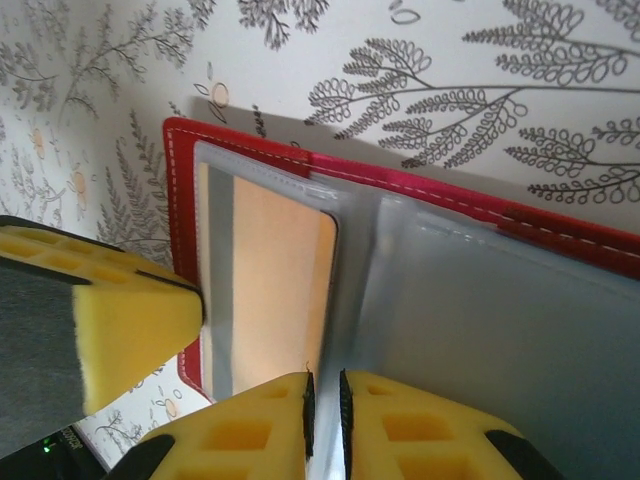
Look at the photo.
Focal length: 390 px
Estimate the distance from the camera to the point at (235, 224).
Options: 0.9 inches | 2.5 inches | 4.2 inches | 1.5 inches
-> 4.2 inches
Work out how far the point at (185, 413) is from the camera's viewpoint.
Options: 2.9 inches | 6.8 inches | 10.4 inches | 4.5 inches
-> 6.8 inches
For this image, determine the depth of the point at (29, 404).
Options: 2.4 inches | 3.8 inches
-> 3.8 inches
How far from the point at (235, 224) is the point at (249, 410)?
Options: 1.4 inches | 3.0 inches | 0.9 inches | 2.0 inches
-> 2.0 inches
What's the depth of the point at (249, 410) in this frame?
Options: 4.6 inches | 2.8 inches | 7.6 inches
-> 2.8 inches
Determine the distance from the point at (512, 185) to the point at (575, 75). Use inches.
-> 0.8 inches
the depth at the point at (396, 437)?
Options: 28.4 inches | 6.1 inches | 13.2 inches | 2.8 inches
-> 2.8 inches
